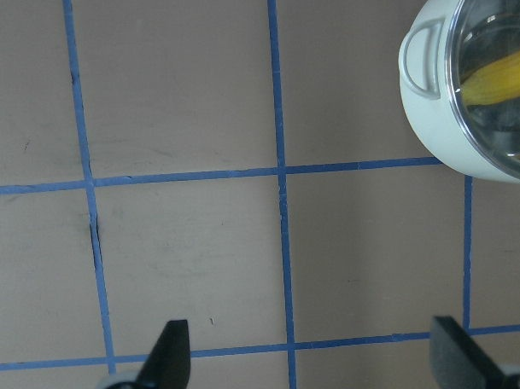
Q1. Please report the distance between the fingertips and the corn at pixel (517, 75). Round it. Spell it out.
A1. Thirty-eight centimetres.

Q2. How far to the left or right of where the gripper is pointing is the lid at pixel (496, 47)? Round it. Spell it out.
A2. Twenty-four centimetres to the right.

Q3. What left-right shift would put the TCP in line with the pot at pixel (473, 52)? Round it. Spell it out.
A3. Twenty-one centimetres to the right.

